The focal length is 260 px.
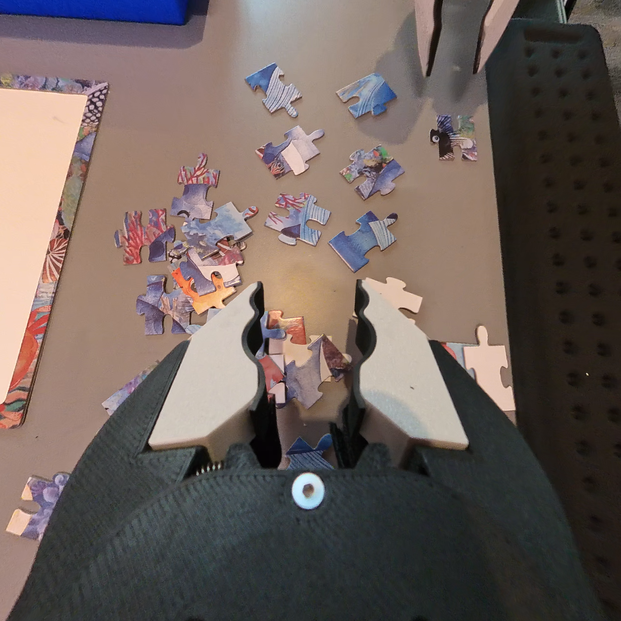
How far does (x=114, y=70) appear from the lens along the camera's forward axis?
245 mm

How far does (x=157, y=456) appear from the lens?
5.9 cm

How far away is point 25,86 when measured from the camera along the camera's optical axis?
0.784 feet

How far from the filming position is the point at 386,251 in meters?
0.215

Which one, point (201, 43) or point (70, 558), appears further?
point (201, 43)

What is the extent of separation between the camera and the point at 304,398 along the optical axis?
0.191 m

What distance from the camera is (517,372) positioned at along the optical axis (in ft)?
0.634

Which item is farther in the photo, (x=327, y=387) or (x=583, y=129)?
(x=583, y=129)

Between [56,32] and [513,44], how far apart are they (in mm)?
428

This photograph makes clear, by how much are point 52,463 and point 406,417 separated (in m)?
0.247

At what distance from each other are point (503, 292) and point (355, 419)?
0.200 meters

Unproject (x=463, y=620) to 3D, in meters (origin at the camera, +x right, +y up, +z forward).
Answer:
(0.021, -0.043, 0.036)

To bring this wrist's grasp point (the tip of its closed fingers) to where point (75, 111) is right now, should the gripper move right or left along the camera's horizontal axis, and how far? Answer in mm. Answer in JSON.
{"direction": "left", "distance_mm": 212}

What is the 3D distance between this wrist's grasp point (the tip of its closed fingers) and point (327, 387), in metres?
0.085

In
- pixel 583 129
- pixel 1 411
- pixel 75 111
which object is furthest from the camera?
pixel 75 111

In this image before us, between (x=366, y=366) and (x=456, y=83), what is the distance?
0.310m

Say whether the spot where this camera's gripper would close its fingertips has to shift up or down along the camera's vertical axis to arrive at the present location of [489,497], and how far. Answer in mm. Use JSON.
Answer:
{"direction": "down", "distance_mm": 53}

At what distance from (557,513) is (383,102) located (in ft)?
0.986

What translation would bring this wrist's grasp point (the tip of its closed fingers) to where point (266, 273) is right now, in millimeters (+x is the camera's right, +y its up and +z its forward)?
(-36, 15, 60)

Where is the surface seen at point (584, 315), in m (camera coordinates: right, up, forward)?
(0.195, -0.004, 0.185)

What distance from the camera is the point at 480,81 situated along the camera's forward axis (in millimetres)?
247

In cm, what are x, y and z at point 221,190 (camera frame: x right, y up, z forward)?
(-7.6, 10.3, 22.4)

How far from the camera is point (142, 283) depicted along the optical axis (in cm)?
20.8

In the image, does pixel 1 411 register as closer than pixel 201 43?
Yes

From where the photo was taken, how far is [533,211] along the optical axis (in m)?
0.202

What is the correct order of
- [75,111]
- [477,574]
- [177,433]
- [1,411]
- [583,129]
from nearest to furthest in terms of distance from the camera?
[477,574]
[177,433]
[1,411]
[583,129]
[75,111]

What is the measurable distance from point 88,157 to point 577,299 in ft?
1.335
